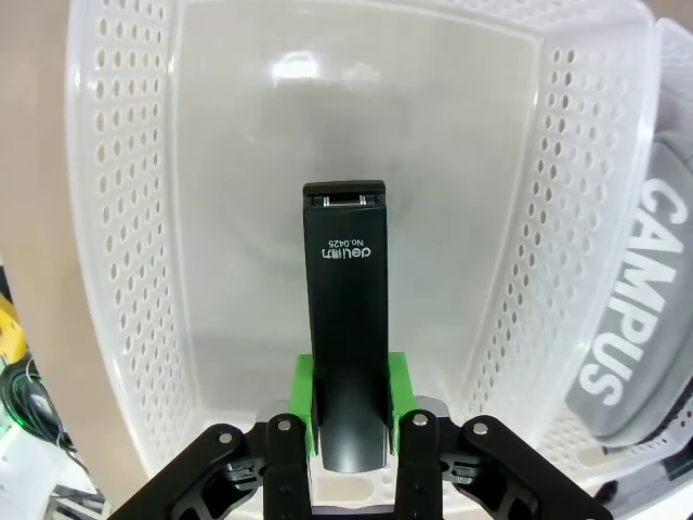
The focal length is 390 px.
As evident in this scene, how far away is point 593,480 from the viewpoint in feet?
0.729

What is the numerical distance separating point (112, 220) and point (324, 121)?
10.6 cm

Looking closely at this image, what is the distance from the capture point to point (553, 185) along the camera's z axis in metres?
0.175

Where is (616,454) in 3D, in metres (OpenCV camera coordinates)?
(0.217, 0.152, 0.238)

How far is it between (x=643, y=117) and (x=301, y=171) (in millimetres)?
157

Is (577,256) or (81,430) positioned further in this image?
(81,430)

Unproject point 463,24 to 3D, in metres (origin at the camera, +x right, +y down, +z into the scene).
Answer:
(0.057, -0.118, 0.161)

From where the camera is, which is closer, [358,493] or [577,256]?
[577,256]

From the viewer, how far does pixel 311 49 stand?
0.164 meters

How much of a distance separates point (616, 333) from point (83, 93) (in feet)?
0.987

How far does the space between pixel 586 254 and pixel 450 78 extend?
105mm

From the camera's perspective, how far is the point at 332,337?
12.5 centimetres

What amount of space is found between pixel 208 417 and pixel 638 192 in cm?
28.5

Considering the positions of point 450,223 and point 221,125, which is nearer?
point 221,125

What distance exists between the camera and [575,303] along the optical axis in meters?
0.159

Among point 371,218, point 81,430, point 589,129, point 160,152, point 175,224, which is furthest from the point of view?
point 81,430

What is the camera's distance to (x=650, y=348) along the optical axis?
186 mm

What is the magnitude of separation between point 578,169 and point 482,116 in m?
0.056

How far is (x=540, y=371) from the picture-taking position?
18.1cm

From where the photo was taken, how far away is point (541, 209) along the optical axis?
18.6 cm

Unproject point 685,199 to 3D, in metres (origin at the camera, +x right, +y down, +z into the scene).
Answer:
(0.184, -0.036, 0.154)

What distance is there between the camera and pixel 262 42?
160mm

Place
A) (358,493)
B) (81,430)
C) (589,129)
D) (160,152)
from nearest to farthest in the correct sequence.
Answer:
(589,129), (160,152), (358,493), (81,430)
